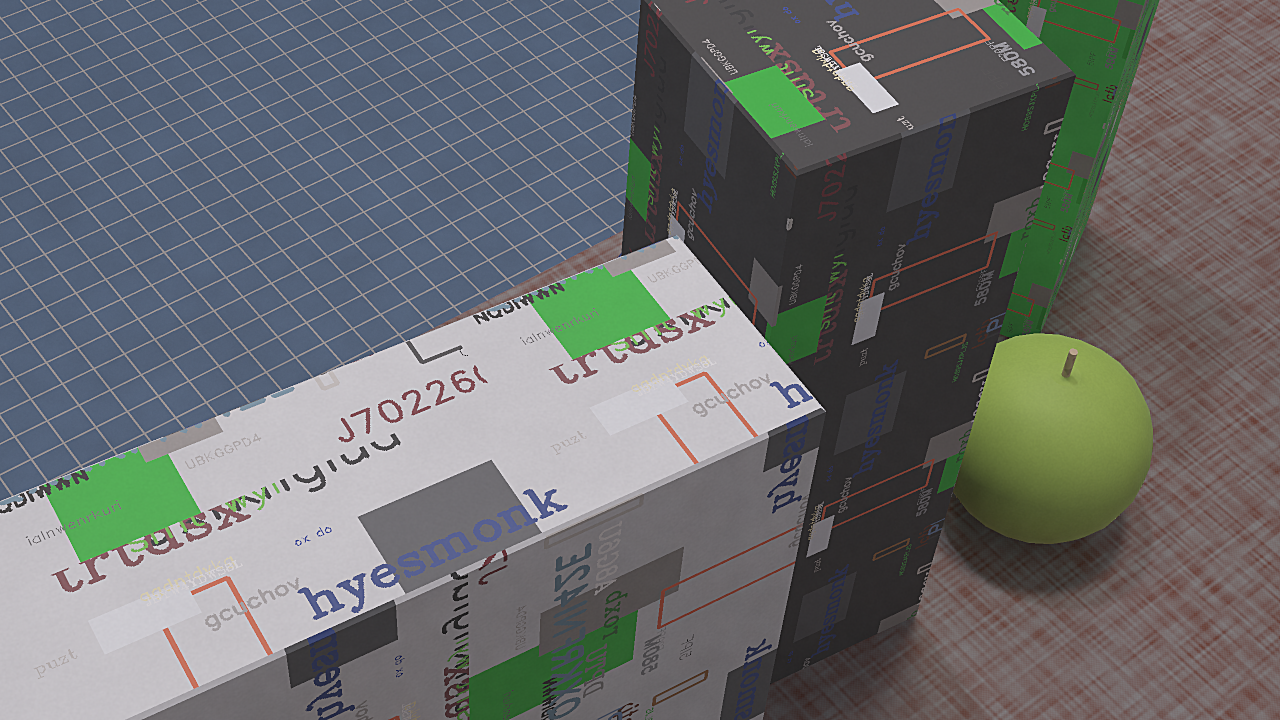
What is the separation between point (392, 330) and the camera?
1.535 meters

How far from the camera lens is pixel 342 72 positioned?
1732 millimetres

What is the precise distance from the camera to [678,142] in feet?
1.472

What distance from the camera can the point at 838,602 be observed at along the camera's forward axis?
556mm

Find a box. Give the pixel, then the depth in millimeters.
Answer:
[853,245], 433 millimeters

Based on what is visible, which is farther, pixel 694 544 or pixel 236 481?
pixel 694 544

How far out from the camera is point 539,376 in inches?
14.76

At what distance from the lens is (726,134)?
0.426 metres

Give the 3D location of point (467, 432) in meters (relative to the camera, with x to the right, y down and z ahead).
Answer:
(-0.032, 0.013, 0.365)

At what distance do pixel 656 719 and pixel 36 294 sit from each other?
1215mm

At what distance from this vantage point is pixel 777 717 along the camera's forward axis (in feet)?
1.851

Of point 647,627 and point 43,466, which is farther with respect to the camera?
point 43,466

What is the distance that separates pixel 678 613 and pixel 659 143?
11.8 centimetres

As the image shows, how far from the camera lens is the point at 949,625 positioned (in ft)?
1.932

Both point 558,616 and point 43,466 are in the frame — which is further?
point 43,466

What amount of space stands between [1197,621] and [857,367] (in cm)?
18.8

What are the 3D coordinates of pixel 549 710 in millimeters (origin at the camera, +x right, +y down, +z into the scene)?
(-18, 71, 398)

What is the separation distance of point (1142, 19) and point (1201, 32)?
0.224 m
